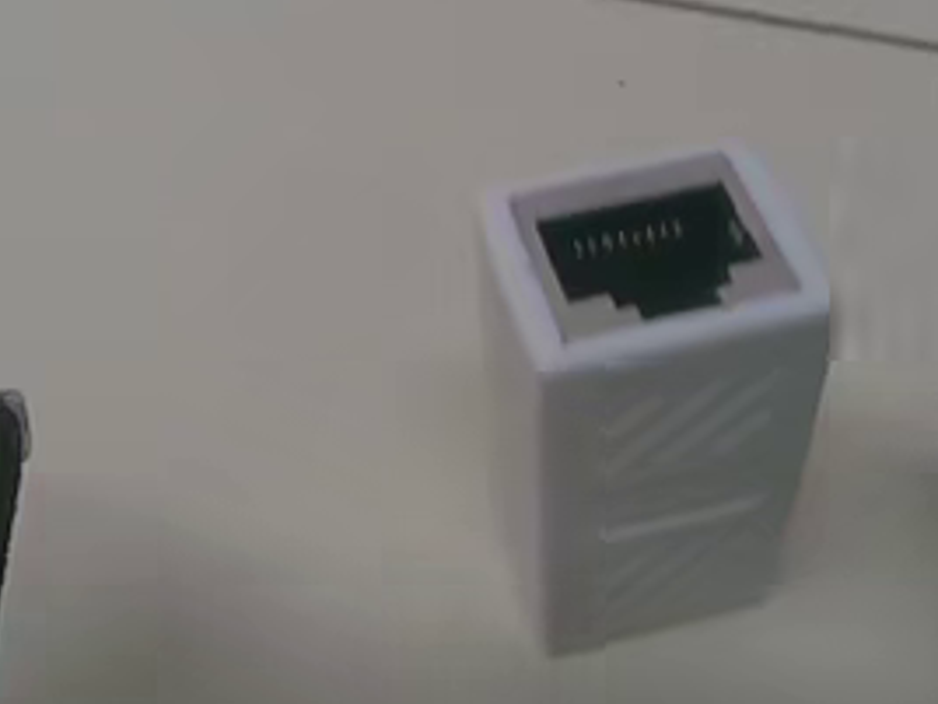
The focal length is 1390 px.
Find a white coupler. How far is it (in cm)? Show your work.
Position in the image: (659, 390)
Opposite edges: (538, 416), (829, 372)
Span in pixels = √((829 − 538)² + (416 − 372)²) = 294 px
Real span ≈ 2.1 cm
Depth = focal length × real span / span in pixels = 1390 × 2.1 / 294 = 9.9 cm
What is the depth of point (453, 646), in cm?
11.2
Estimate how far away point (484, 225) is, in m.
0.10
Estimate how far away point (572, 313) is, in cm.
9.2
